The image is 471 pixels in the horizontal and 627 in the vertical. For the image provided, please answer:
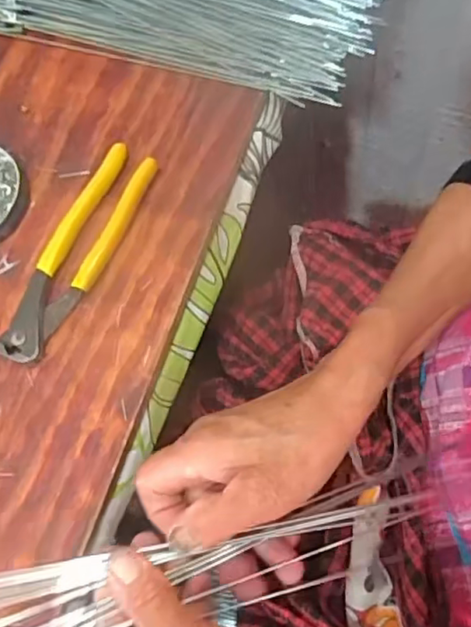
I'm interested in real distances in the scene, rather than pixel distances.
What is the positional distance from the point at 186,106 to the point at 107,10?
0.109 m

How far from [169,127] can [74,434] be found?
23.0cm

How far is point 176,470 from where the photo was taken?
0.309 m

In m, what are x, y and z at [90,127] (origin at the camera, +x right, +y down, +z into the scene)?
(-0.107, -0.139, 0.469)

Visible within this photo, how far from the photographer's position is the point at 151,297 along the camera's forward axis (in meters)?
0.409

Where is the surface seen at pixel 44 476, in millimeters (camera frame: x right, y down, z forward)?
(-117, 103, 379)

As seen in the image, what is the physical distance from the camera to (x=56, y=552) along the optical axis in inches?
14.10

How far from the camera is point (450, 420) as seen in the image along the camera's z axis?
449 mm

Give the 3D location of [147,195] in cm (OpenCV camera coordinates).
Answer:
(-6.0, -8.2, 43.2)

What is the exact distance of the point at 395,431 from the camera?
0.460m

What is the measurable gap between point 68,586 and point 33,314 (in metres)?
0.177

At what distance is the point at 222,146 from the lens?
0.442m

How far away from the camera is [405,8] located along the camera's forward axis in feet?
1.950

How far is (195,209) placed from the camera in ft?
1.376

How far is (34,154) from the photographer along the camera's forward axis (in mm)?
458
